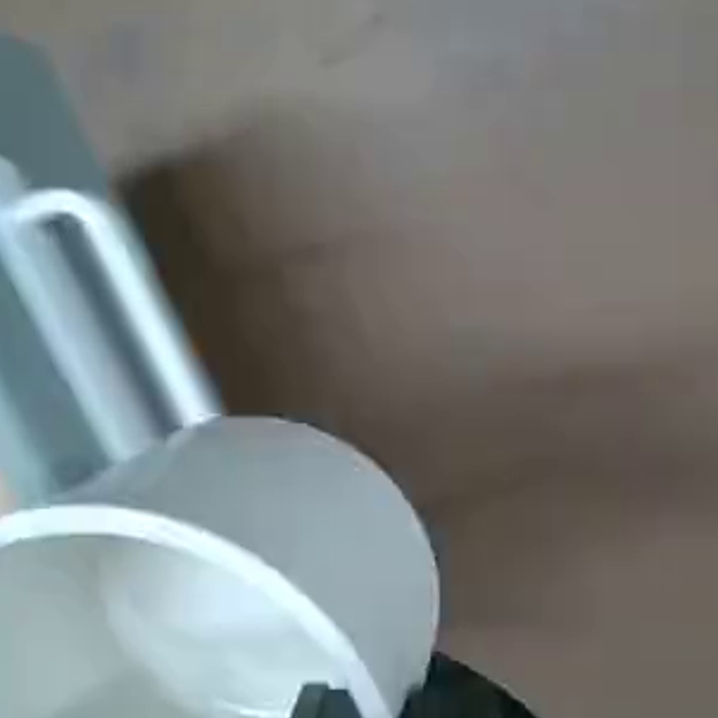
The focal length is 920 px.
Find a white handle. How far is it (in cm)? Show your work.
Pixel: (124, 419)
Endpoints: (33, 317), (144, 257)
Apparent size = √((144 - 33)² + (317 - 257)²) = 126 px
Physical size ≈ 4.2 cm
Distance = focal length · physical size / apparent size = 920 · 4.2 / 126 = 30.7 cm
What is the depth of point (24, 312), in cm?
30.4
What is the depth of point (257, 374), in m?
0.586
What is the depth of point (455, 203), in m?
0.542
